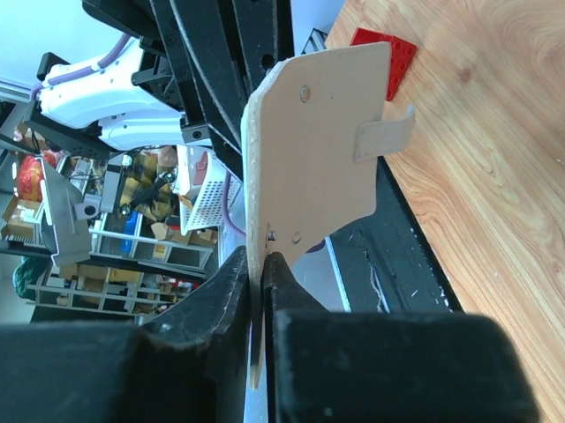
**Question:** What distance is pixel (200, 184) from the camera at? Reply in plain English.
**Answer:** The camera sees pixel (200, 184) at a depth of 917 mm.

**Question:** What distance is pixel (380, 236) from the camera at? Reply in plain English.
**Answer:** The camera sees pixel (380, 236) at a depth of 404 mm.

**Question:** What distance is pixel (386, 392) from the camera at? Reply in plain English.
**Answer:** The camera sees pixel (386, 392) at a depth of 31 mm.

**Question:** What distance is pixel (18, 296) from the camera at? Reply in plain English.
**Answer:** The camera sees pixel (18, 296) at a depth of 4199 mm.

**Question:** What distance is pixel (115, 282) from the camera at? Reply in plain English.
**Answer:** The camera sees pixel (115, 282) at a depth of 4331 mm.

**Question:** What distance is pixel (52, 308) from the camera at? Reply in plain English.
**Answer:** The camera sees pixel (52, 308) at a depth of 4279 mm.

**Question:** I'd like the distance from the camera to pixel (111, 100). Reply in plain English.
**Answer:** Relative to the camera, pixel (111, 100) sits at a depth of 394 mm.

